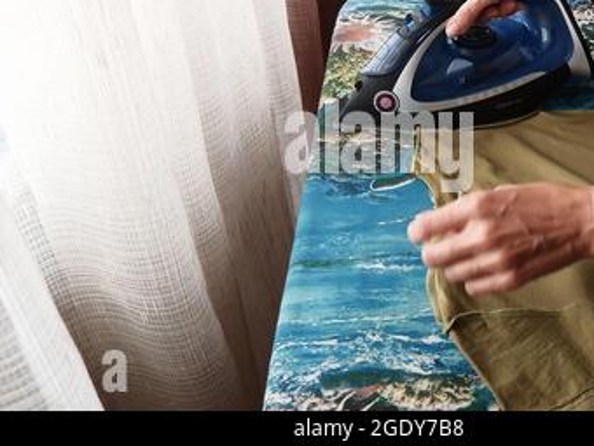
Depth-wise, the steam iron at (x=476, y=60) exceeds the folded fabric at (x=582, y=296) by 25.6 centimetres.
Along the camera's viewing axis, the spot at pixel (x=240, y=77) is 135.6 centimetres out.
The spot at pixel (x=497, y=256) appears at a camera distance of 95.6 centimetres.
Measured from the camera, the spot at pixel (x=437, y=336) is 103.4 centimetres away.
